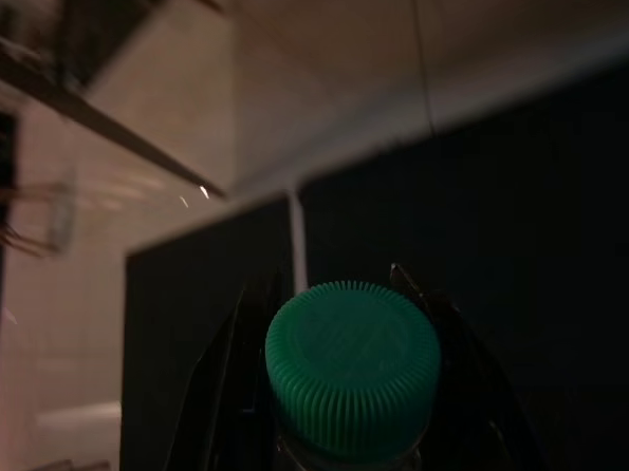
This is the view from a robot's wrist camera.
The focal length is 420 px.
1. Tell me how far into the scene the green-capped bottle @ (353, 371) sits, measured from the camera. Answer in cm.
About 6.3 cm from the camera.
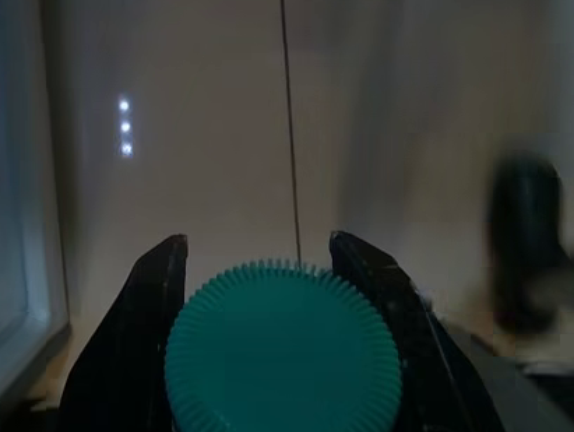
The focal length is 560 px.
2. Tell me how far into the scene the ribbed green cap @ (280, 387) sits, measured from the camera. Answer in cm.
About 6.7 cm from the camera.
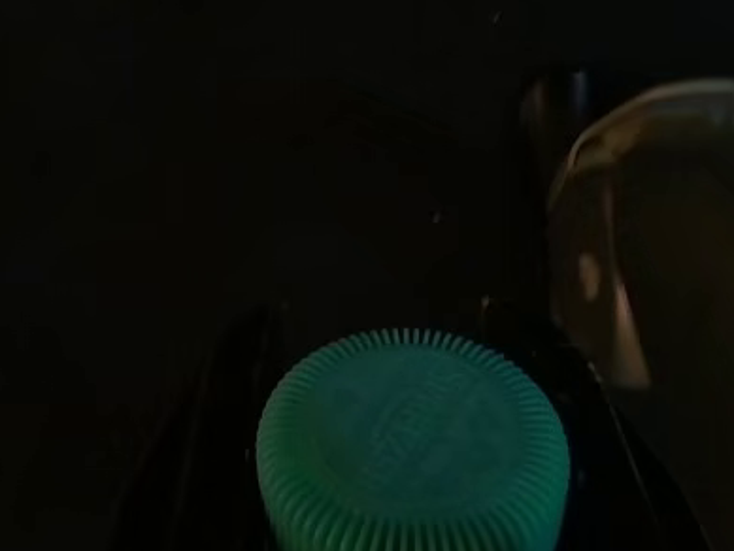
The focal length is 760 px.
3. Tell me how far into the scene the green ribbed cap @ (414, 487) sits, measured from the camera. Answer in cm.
About 6.7 cm from the camera.
